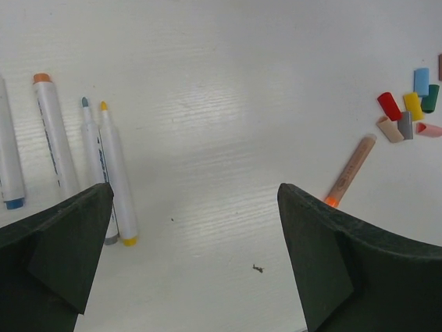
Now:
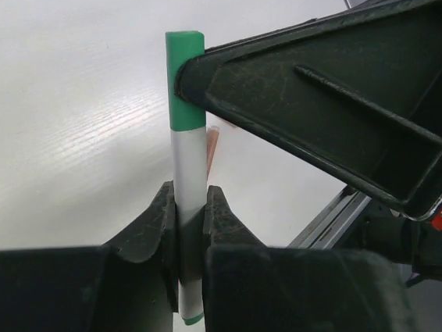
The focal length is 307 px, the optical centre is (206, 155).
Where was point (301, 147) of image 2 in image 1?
moved
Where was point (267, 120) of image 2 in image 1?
moved
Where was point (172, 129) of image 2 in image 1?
moved
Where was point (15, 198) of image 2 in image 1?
[183, 143]
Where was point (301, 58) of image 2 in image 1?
moved
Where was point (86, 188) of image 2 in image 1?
[239, 155]
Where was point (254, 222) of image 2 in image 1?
hidden
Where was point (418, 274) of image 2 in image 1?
out of view
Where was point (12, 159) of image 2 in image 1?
[190, 108]
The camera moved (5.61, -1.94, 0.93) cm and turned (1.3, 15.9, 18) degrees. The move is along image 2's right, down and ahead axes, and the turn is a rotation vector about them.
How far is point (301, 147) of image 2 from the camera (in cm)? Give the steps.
Same point in image 1: it moved, so can't triangulate
Depth ≈ 9.7 cm
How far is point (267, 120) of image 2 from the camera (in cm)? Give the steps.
Same point in image 1: it moved, so can't triangulate
Depth ≈ 9.7 cm
